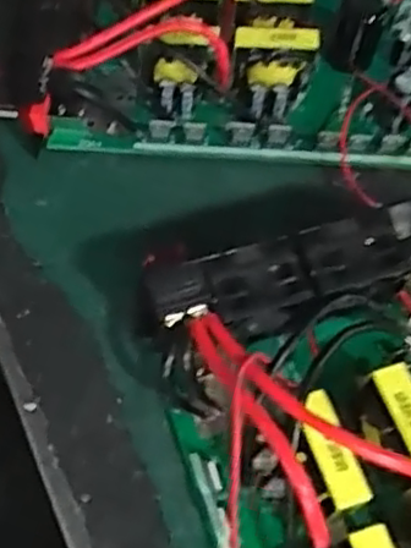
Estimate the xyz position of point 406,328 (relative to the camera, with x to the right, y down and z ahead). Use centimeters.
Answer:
(8.5, 2.2, 35.1)

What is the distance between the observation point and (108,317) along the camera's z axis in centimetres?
36.4

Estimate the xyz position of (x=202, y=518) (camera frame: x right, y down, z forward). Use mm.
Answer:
(-2, 96, 323)

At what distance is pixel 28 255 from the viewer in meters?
0.377

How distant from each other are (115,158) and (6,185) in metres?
0.059

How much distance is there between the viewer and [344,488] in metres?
0.292

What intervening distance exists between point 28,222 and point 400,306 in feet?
0.594

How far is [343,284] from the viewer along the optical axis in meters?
0.317

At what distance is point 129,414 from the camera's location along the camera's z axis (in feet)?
1.129

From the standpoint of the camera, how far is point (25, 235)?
384mm

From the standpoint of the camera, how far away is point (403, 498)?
32.2 centimetres

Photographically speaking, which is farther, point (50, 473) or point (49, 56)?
point (49, 56)

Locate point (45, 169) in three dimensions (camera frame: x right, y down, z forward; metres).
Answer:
(-0.084, -0.055, 0.401)

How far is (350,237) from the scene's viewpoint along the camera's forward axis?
0.321 metres

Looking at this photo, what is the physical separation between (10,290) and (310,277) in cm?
14.5

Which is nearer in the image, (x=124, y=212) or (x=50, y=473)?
(x=50, y=473)

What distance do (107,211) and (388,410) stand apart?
164 mm

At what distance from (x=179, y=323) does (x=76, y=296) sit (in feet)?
0.275

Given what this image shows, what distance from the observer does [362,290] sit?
1.051 ft

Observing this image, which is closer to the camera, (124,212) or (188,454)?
(188,454)

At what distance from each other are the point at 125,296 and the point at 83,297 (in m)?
0.021
